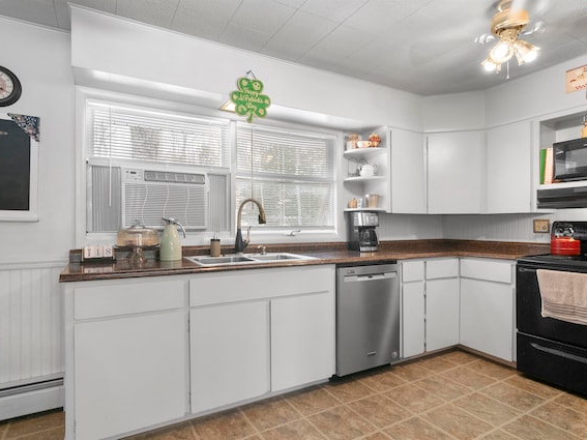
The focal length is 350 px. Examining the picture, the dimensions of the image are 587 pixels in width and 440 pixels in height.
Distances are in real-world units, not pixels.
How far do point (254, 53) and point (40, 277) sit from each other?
2.15 meters

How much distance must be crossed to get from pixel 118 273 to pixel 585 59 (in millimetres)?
3633

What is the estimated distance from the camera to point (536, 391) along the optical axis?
98.7 inches

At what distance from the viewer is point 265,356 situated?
232 cm

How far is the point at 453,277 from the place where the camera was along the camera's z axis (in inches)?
128

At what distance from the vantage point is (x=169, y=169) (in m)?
2.71

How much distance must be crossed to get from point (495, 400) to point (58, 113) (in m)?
3.48

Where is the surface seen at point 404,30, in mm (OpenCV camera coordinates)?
(747, -1281, 2416)

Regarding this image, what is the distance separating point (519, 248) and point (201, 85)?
10.3 ft

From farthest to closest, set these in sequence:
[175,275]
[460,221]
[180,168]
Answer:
[460,221]
[180,168]
[175,275]

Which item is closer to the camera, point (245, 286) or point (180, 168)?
point (245, 286)

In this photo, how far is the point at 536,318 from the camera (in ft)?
8.70

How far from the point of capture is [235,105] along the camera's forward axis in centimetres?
255

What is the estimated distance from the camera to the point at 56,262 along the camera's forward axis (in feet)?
7.54

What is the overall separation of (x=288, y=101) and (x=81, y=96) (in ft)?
4.82

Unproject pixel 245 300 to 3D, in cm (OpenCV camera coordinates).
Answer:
(-30, 51, 224)

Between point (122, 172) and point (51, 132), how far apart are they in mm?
492

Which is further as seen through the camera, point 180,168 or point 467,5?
point 180,168

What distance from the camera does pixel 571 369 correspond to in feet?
8.00

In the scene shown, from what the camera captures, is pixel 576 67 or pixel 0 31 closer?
pixel 0 31

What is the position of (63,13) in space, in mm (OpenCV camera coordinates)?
(-1416, -1269, 2152)

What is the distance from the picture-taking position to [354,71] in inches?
120

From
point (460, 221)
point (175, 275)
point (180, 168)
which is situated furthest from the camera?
point (460, 221)
